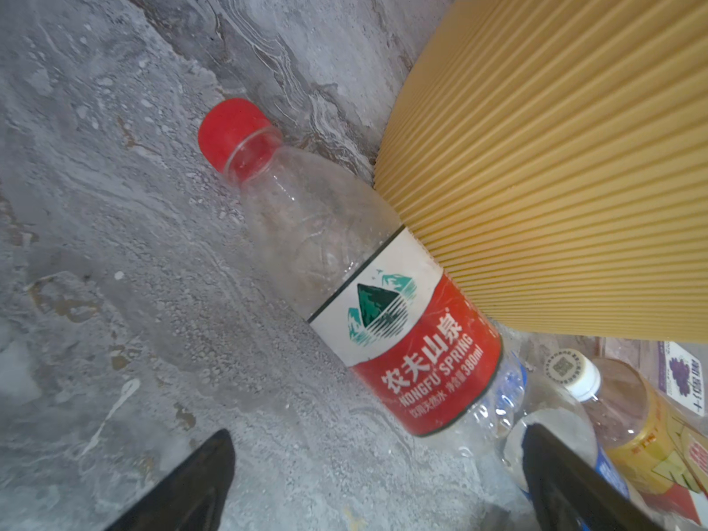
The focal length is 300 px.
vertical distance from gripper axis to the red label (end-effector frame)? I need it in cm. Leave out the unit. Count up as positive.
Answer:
0.5
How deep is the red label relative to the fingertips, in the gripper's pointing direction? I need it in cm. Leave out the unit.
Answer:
2.2
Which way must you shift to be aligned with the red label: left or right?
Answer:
right
